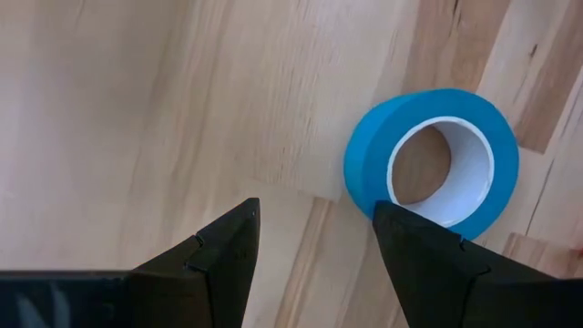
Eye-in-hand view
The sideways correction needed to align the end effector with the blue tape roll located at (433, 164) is 5.3 centimeters to the right.
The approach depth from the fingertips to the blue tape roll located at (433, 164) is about 3.0 centimeters.
